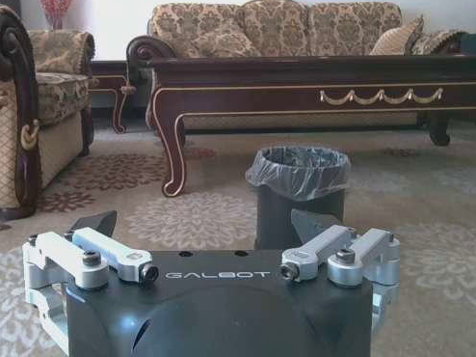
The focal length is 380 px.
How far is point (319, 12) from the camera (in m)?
3.05
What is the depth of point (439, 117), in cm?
202.0
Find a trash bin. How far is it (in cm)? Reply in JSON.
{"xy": [294, 178], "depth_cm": 86.4}
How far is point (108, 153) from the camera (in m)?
2.08
